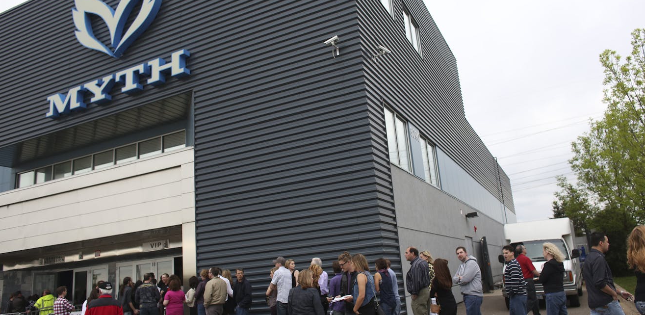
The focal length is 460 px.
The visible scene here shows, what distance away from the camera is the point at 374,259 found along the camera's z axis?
369 inches

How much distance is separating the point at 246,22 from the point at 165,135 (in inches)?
185

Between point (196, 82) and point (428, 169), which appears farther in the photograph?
point (428, 169)

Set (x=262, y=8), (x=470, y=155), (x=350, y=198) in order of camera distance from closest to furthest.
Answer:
(x=350, y=198) → (x=262, y=8) → (x=470, y=155)

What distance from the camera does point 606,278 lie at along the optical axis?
5.60m

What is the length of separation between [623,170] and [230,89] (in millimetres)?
19881

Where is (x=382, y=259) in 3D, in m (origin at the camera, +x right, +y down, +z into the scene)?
(1.03, 1.75, 7.96)

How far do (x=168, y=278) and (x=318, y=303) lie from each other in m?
6.40

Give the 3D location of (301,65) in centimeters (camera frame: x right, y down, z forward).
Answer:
(-48, -216, 1089)

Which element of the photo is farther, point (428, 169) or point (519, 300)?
point (428, 169)

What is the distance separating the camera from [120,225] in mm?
12990

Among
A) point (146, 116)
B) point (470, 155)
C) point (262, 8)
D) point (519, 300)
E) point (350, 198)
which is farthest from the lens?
point (470, 155)

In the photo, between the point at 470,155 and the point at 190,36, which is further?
the point at 470,155

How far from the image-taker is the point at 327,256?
9792 mm

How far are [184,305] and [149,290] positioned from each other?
1.08 metres

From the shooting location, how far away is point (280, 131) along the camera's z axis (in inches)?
427

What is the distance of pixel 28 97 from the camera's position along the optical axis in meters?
15.3

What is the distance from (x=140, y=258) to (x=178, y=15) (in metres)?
7.85

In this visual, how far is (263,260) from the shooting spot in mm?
10510

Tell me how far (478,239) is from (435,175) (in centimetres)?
628

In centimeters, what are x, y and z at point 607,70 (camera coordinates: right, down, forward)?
(1095, -335, 1760)

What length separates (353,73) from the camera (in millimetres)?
10305

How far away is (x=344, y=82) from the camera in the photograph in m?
10.4
